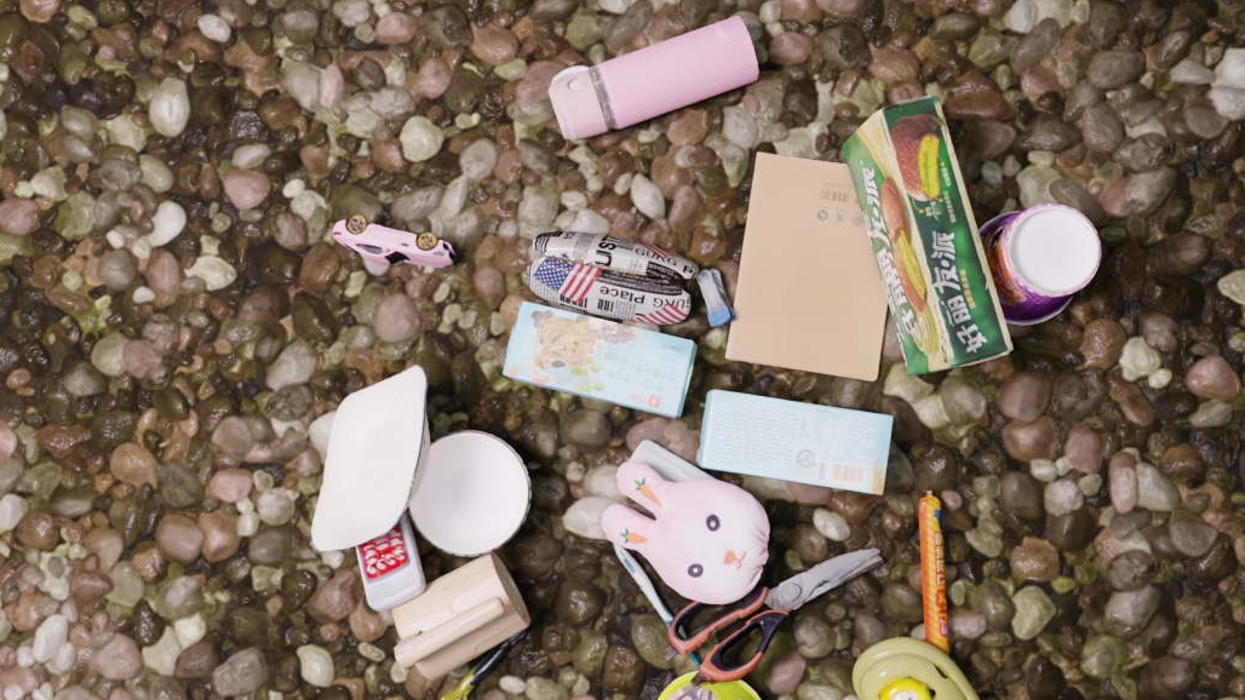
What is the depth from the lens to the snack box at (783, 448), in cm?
104.6
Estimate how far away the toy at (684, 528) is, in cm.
103.0
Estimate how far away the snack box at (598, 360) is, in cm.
106.5
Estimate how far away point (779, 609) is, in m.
1.022
